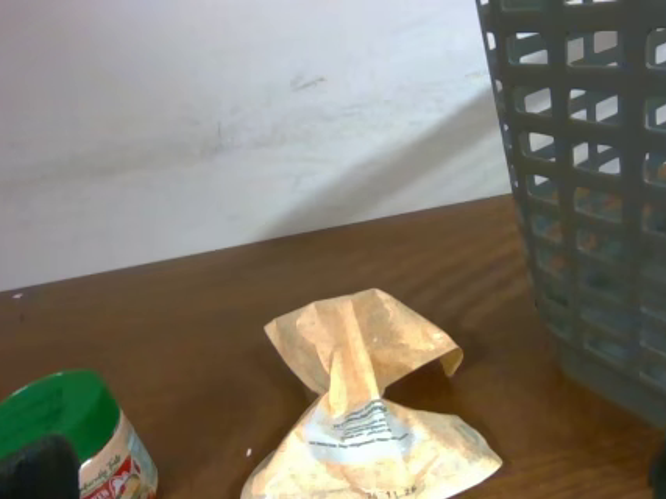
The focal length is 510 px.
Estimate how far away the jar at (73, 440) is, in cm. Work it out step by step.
Real size ≈ 9.8 cm
Opposite edges: (7, 399), (155, 492)
Size in the image = sqrt((155 - 7)^2 + (492 - 399)^2) = 175 px
Distance from the camera = focal length * real size / size in the image = 510 * 9.8 / 175 = 28.6 cm
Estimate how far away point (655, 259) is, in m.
0.22
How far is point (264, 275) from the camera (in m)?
0.55
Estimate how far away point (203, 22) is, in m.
0.51
